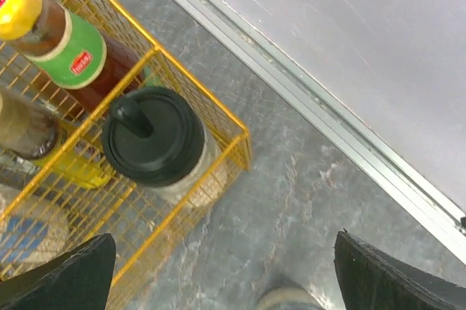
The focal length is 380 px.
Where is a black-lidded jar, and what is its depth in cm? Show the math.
Pixel: (159, 146)
Edge pixels: (125, 175), (188, 104)
Span in the image = sqrt((188 - 125)^2 + (175 - 104)^2) = 95 px
Physical span: about 5.9 cm
Depth = focal length * physical span / span in the image = 380 * 5.9 / 95 = 23.6 cm
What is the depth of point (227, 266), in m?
0.363
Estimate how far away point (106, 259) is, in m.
0.140
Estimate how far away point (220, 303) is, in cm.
35.8
